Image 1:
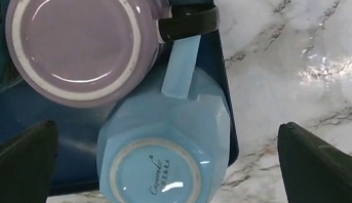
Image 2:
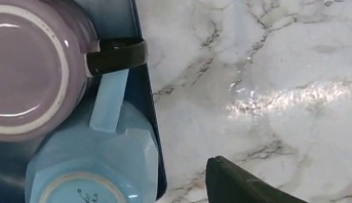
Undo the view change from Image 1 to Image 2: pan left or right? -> left
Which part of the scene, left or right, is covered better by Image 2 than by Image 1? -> right
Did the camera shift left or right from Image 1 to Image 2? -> right
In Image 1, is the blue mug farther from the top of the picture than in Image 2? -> no
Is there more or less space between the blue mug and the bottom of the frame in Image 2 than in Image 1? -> less
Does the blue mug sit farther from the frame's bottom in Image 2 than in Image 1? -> no
